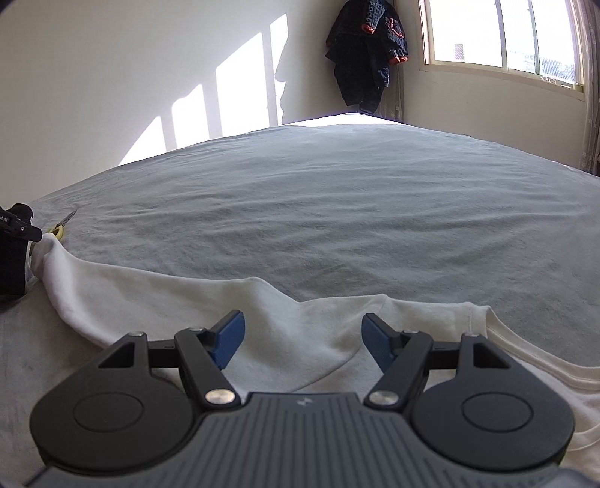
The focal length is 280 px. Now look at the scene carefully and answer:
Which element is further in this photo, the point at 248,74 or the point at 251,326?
the point at 248,74

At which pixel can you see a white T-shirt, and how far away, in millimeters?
[300,338], 179 millimeters

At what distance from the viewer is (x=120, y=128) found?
119.3 centimetres

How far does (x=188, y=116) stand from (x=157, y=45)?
513mm

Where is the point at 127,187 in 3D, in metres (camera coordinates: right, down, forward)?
(-0.436, -0.154, 0.586)

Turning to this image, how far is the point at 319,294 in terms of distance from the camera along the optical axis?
0.739ft

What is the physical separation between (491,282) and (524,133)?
212.6 centimetres

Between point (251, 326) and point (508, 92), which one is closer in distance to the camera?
point (251, 326)

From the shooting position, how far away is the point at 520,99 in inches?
53.88

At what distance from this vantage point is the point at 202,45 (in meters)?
1.296

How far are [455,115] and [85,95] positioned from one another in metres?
2.553

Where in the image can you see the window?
(503,33)

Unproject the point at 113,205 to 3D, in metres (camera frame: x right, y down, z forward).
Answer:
(-0.398, -0.092, 0.485)

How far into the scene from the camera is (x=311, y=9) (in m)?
1.653

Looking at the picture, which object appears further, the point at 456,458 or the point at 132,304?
the point at 132,304

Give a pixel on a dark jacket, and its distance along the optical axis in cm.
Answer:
[369,49], 169.7 cm

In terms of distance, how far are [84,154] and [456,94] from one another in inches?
102.46

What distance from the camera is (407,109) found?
2.126 meters

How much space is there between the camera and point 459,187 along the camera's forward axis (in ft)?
1.427

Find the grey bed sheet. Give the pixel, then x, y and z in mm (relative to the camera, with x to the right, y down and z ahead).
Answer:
(337, 225), at (41, -28, 326)

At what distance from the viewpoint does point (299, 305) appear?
0.209m
